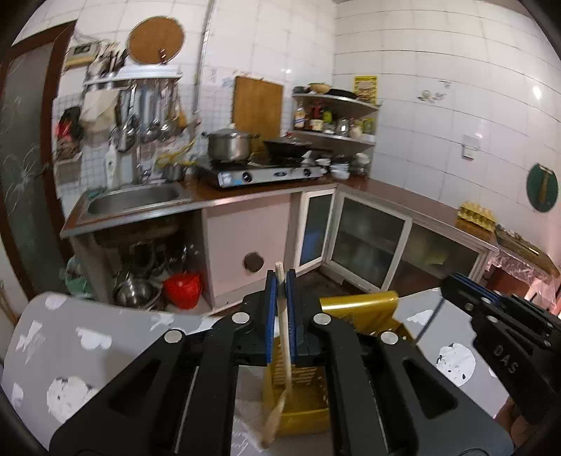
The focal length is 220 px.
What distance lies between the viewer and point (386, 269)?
1256 mm

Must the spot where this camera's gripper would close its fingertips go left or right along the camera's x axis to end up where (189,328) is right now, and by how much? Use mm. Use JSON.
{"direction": "left", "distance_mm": 142}

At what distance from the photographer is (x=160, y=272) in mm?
1227

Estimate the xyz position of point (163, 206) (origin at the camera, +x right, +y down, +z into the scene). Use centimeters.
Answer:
(-44.9, -6.4, 74.4)

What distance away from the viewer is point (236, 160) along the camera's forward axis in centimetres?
108.1

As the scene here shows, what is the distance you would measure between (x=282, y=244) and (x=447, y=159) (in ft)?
4.551

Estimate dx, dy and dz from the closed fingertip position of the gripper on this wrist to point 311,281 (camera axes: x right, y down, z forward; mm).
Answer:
(232, 402, 1465)

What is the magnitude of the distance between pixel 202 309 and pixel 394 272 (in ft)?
3.782

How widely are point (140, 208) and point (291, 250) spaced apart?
947 mm

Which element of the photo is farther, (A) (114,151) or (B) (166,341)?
(A) (114,151)

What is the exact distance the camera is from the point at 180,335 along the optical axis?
0.209 feet

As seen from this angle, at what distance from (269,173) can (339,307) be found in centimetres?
99.4

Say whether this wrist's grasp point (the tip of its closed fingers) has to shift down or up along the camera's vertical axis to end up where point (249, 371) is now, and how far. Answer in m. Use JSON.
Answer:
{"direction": "down", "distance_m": 0.167}

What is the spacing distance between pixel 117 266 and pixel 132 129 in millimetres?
884

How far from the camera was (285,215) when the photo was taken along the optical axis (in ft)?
4.219

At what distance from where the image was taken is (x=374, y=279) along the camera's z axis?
4.383 feet

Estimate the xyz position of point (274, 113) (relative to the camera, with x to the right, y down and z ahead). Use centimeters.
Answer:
(-5.0, -84.2, 152.0)

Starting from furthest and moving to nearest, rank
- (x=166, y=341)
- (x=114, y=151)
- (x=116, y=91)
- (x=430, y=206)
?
(x=430, y=206), (x=114, y=151), (x=116, y=91), (x=166, y=341)

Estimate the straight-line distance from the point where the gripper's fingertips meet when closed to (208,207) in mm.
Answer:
837

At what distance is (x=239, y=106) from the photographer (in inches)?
52.17

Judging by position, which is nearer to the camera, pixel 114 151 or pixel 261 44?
pixel 114 151

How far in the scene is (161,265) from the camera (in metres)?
1.246

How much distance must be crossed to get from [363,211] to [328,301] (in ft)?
4.086

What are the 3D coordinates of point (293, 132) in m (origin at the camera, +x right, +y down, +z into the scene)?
(0.110, -0.750, 1.671)

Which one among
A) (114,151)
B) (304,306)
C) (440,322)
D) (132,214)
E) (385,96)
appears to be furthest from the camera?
(385,96)

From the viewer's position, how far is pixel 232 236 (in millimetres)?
1068

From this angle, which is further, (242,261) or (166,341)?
(242,261)
